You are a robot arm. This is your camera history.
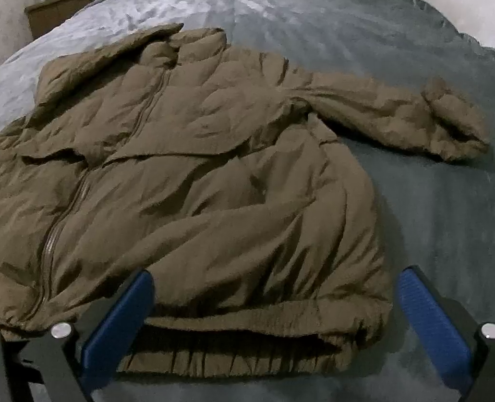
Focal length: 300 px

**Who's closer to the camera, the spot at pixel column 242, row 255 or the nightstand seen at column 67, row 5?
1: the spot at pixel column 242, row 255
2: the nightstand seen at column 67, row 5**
1

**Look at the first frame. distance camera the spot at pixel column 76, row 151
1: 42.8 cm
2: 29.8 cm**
2

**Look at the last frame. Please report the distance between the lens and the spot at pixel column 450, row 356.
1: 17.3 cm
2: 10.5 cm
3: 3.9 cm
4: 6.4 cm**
4

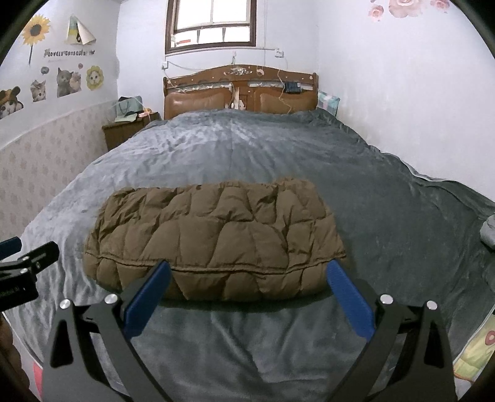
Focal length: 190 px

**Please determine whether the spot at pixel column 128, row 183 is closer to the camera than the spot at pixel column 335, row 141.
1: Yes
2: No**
1

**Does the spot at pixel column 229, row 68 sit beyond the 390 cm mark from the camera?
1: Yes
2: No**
2

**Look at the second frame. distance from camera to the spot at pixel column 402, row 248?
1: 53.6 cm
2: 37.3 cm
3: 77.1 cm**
2

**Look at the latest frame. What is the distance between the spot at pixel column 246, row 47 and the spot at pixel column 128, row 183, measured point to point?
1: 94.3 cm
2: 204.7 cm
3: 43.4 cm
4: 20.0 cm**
2

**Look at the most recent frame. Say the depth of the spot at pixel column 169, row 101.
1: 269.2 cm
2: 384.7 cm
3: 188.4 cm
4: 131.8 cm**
3

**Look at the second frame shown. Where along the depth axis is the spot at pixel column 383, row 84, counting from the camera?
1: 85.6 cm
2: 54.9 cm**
1

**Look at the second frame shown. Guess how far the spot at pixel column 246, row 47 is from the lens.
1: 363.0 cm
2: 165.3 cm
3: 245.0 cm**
2

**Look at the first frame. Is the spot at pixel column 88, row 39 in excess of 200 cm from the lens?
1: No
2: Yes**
1

